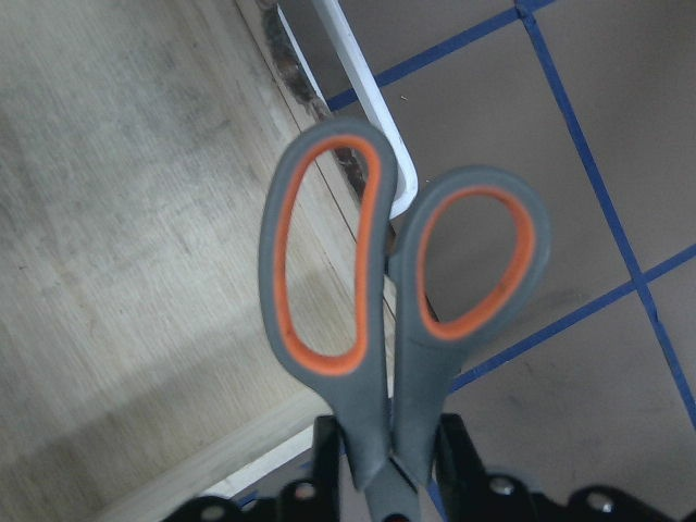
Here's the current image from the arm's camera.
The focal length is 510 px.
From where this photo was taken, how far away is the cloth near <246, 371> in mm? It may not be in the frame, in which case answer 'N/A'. N/A
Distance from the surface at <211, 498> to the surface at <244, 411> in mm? 176 mm
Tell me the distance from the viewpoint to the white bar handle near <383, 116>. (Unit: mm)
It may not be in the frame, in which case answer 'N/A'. 253 mm
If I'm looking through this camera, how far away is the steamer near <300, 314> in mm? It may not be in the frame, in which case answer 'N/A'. N/A
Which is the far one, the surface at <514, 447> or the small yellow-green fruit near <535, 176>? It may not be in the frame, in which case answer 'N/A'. N/A
